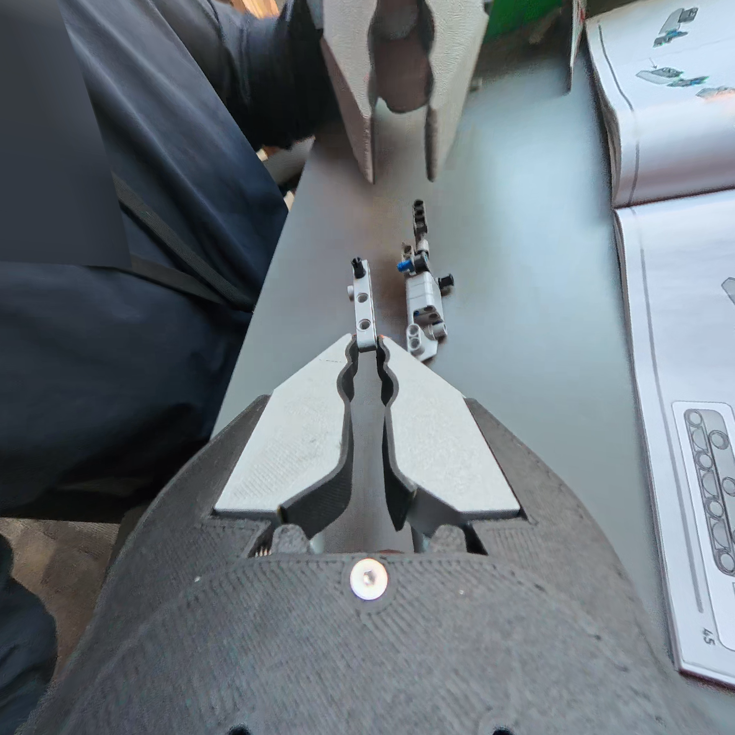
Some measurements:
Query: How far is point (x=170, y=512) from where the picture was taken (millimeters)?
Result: approximately 63mm
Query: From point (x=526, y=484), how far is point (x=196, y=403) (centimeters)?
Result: approximately 26.1cm
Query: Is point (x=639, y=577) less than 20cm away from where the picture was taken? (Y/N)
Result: Y
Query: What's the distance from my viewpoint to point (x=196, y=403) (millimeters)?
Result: approximately 259mm
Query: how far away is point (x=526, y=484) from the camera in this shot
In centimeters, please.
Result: approximately 7.0cm
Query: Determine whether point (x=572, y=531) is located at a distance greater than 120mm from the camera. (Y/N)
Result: N
